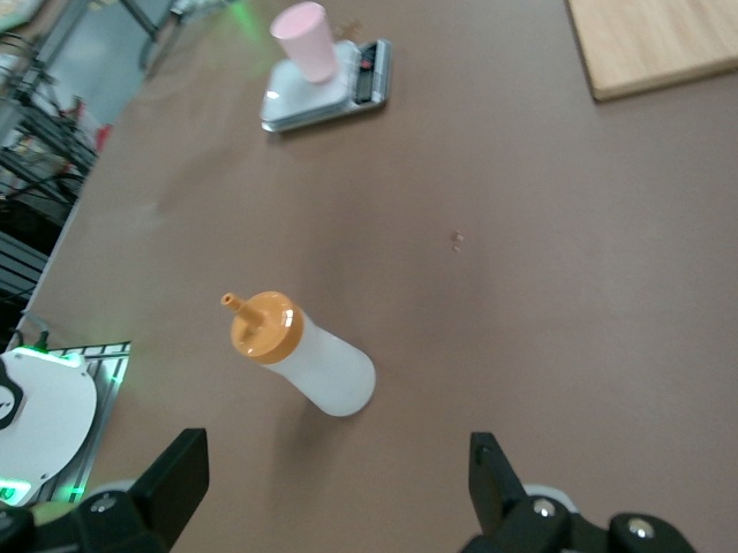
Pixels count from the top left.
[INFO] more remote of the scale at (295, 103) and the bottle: scale
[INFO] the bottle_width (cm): 5
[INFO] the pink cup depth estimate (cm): 60
